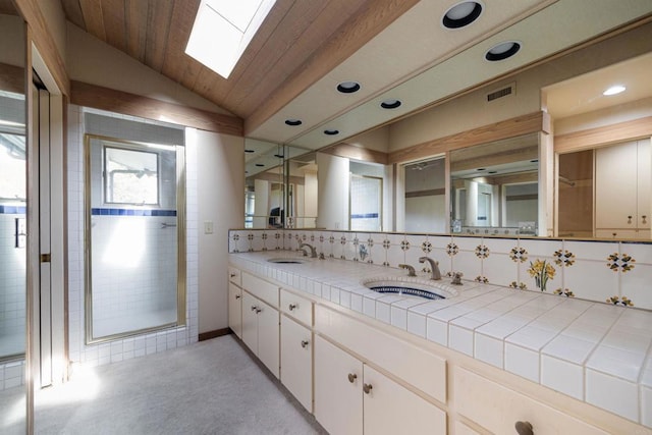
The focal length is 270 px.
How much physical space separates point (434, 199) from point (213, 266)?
79.8 inches

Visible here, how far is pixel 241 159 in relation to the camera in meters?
2.74

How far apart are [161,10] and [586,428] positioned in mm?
2475

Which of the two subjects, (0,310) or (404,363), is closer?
(404,363)

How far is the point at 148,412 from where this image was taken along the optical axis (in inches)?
63.6

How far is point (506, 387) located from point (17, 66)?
84.6 inches

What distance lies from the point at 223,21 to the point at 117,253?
6.97ft

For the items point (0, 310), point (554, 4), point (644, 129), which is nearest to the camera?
point (644, 129)

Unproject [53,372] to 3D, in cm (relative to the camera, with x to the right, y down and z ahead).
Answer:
(-186, 106, 188)

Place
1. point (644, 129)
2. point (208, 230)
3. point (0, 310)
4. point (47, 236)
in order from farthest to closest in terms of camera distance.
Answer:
point (208, 230)
point (47, 236)
point (0, 310)
point (644, 129)

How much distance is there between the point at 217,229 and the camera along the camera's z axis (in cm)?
259

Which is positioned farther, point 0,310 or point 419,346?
point 0,310

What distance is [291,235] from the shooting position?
282cm

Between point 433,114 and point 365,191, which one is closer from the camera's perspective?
point 433,114

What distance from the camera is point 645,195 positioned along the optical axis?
34.7 inches

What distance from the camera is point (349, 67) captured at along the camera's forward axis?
4.88ft

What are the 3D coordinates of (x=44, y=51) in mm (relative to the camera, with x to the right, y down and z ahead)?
(-1488, -877, 1452)

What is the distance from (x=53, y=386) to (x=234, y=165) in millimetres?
2082

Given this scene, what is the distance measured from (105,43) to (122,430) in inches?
104

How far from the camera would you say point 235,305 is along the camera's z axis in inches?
95.9

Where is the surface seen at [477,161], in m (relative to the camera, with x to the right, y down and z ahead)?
(0.75, -0.28, 1.36)

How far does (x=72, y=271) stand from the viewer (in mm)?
1996

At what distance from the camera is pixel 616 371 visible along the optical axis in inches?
21.0
